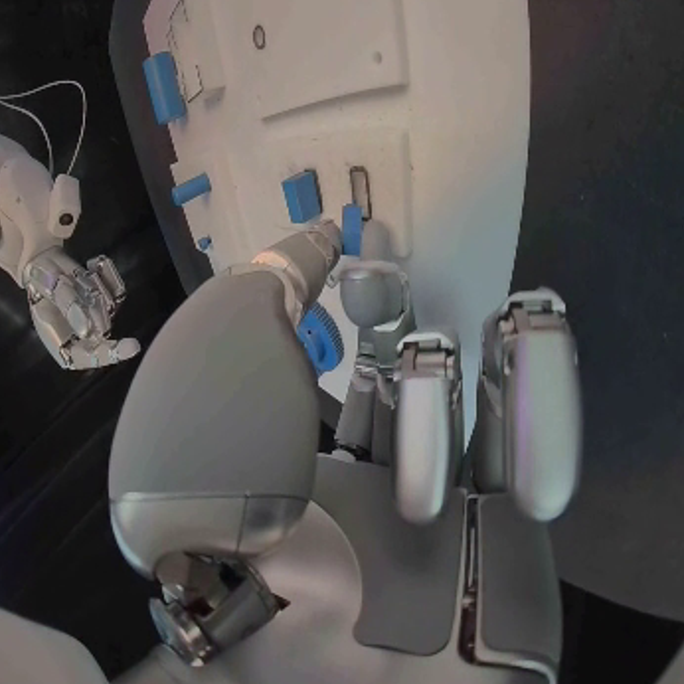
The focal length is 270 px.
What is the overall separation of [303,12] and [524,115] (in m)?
0.112

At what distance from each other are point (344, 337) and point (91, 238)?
1036 millimetres

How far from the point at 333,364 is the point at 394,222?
12.4 centimetres

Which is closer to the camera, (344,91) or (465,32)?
(465,32)

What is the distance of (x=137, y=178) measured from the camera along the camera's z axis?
678 millimetres

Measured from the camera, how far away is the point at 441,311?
0.495 feet

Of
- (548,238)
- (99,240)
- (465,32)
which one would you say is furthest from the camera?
(99,240)

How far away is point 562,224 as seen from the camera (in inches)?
3.44

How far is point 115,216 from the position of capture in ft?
2.370

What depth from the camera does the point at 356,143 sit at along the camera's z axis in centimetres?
12.1

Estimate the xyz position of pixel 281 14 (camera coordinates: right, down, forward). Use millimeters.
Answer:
(-31, -140, 98)

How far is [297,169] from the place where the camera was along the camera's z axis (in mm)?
154

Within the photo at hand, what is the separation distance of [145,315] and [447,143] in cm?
121.4

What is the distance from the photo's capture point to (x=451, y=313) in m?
0.147

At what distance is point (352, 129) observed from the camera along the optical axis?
0.119 meters

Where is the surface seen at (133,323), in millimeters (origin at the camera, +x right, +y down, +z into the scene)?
(-871, -42, 920)

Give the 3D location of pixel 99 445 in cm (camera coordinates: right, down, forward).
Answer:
(-79.1, 30.4, 65.1)

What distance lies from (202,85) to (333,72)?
122 mm

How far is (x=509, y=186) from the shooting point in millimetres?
94

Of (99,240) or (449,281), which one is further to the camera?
(99,240)

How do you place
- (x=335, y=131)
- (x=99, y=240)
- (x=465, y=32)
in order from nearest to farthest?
1. (x=465, y=32)
2. (x=335, y=131)
3. (x=99, y=240)

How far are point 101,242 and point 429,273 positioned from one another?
44.01 inches

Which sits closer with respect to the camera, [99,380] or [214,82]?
[214,82]
